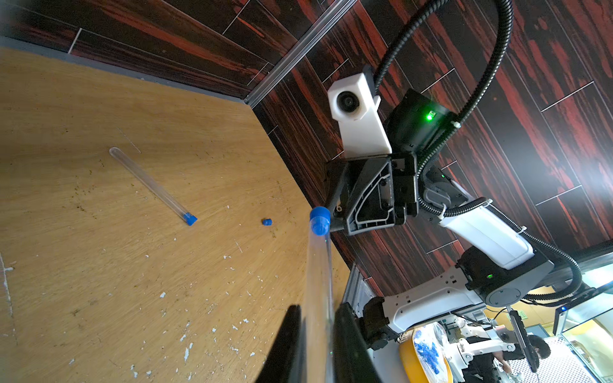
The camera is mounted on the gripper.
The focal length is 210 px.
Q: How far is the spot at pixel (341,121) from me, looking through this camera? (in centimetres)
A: 20.3 centimetres
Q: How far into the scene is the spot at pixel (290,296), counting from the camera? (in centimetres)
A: 50.4 centimetres
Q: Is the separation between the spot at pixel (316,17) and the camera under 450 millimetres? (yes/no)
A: No
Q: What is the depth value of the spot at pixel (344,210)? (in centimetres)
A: 22.4 centimetres
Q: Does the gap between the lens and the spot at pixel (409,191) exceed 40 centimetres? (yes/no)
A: No
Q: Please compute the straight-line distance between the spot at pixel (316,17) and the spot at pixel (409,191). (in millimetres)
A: 690 millimetres
